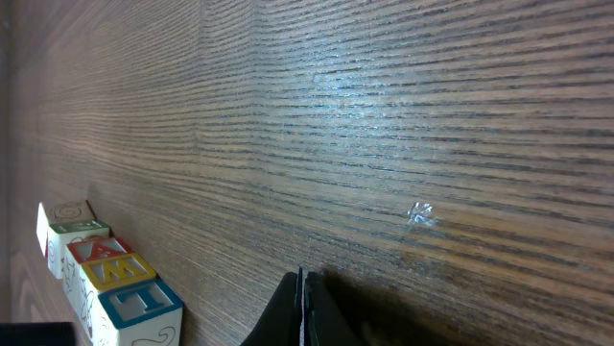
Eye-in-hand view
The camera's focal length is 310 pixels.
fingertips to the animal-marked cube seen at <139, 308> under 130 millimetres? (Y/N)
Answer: Y
